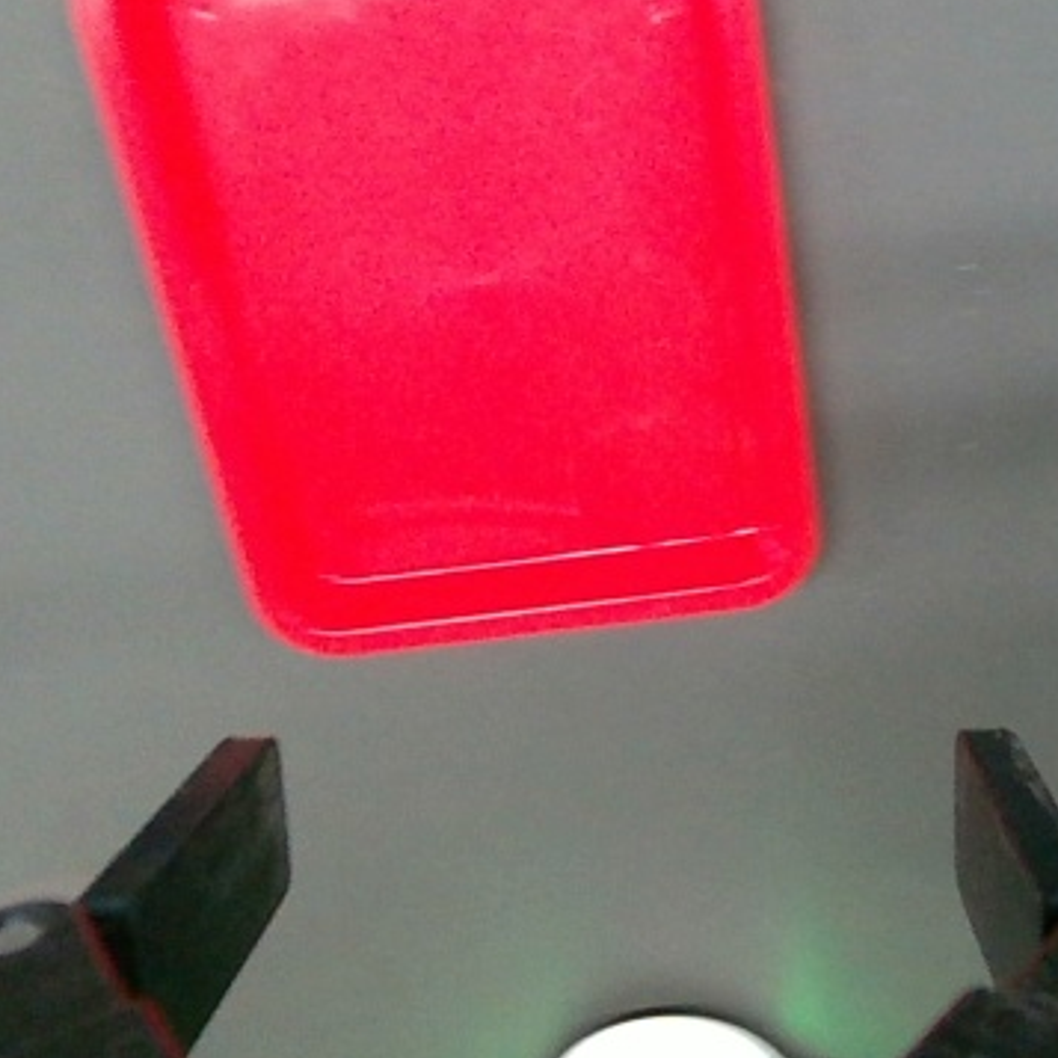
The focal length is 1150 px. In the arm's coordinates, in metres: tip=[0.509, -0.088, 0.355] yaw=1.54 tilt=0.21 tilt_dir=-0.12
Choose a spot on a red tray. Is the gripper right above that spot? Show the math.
Red tray: at (440, 131)
Going straight down, the gripper lands at: (688, 273)
Gap right in the picture: about -0.105 m
Gap up in the picture: about 0.064 m
Picture right, in the arm's axes = (cos(yaw), sin(yaw)) = (cos(1.54), sin(1.54)) = (0.031, 1.000)
Picture up, in the arm's axes = (-sin(yaw), cos(yaw)) = (-1.000, 0.031)
Move = gap right * picture right + gap up * picture up = -0.105 * (0.031, 1.000) + 0.064 * (-1.000, 0.031) = (-0.067, -0.103) m
Goal = tip + move = (0.509, -0.088) + (-0.067, -0.103) = (0.442, -0.191) m
Distance to move = sqrt((-0.067)^2 + (-0.103)^2) = 0.123 m
Lined up (within 0.02 m)? 0.123 >= 0.02, so no
